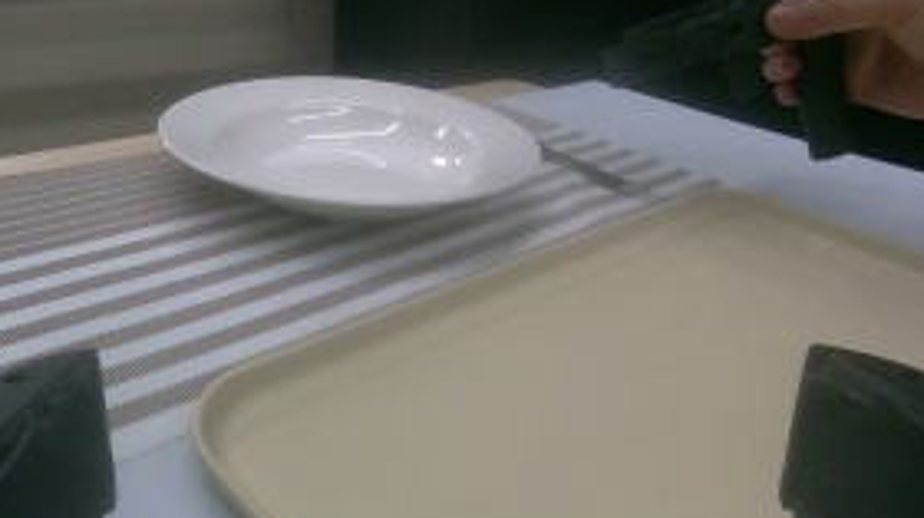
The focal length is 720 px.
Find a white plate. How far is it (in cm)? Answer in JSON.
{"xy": [354, 150], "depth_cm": 45.5}
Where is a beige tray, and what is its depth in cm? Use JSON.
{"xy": [496, 460], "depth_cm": 23.1}
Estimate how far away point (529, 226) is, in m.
0.40
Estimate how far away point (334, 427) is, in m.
0.24
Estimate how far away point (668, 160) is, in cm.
51.5
